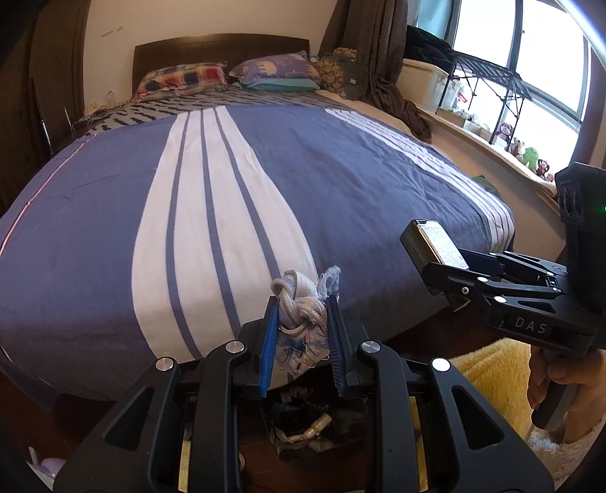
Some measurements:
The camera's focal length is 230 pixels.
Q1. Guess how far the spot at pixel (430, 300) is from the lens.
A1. 36.2 centimeters.

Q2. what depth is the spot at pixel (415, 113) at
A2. 108.9 centimeters.

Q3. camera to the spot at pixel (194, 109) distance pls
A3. 83.5 centimeters.

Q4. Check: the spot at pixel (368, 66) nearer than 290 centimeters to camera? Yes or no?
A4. Yes.

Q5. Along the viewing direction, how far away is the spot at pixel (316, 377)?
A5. 57.8 centimeters.

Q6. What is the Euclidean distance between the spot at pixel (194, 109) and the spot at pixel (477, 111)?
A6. 178.8 centimeters.

